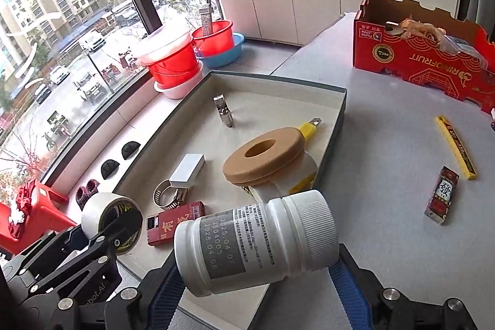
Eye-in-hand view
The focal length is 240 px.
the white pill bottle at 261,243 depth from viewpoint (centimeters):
9.4
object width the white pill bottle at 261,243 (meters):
0.036
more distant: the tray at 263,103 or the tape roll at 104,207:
tray
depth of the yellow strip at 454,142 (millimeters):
223
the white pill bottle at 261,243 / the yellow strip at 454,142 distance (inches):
11.4
